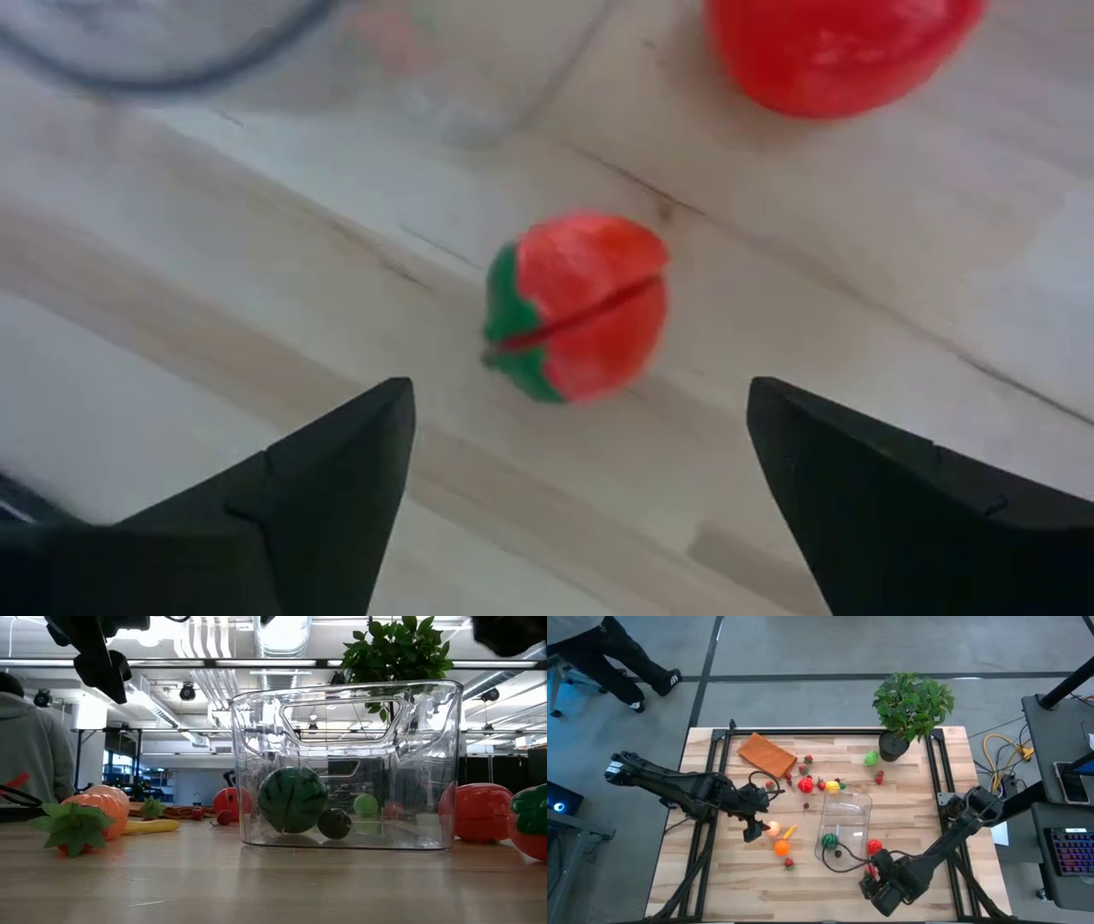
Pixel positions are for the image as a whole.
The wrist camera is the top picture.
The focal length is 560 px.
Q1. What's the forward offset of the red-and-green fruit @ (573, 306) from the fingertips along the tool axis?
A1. About 0.5 in.

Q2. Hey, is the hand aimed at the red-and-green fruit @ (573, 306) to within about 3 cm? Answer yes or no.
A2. Yes.

